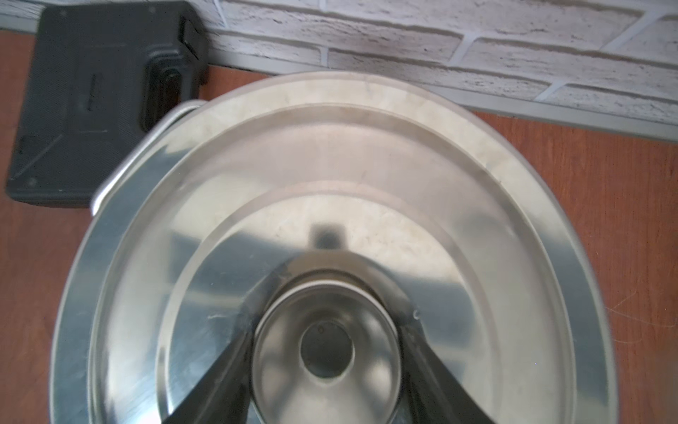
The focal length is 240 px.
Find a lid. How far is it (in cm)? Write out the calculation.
Pixel: (349, 198)
Opposite edges: (80, 248), (582, 248)
Size in pixels = 582 - 80 = 502 px
Physical size ~ 22.0 cm
Depth = focal length * physical size / size in pixels = 240 * 22.0 / 502 = 10.5 cm
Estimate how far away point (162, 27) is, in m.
0.272
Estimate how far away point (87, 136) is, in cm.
25.7
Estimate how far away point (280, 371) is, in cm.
8.6
